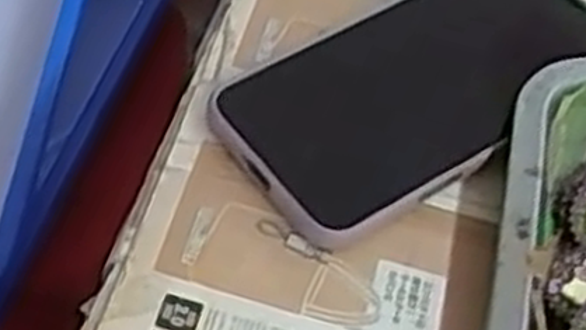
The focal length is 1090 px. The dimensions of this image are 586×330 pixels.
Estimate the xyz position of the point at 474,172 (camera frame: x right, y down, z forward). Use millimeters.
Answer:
(64, 3, 393)

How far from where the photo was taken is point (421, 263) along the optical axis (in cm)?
37.1

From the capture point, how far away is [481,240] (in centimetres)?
38.4

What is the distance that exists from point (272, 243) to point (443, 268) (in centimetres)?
5.8

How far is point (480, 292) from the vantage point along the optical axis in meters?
0.371

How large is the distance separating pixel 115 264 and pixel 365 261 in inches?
3.28

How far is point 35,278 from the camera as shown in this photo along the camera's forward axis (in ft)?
2.177

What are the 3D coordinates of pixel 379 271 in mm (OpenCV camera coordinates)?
(29, 36, 366)

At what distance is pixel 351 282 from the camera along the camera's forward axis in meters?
0.362

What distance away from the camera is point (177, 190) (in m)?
0.376

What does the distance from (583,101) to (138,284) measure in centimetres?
17.9

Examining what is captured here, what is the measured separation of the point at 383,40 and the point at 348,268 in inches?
3.92

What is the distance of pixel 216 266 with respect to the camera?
35.9 cm

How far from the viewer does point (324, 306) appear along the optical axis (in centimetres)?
35.7

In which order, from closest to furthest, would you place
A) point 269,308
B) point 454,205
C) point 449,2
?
point 269,308, point 454,205, point 449,2

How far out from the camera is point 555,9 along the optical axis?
43.4 centimetres

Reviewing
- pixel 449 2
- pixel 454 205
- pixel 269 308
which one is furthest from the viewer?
pixel 449 2

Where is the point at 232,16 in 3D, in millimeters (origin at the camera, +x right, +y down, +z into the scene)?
(-24, -59, 433)

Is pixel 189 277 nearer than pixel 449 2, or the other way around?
pixel 189 277

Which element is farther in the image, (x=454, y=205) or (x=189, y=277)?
(x=454, y=205)

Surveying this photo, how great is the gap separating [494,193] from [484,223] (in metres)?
0.013

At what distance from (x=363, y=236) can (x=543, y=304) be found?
0.061 meters

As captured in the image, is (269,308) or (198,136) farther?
(198,136)
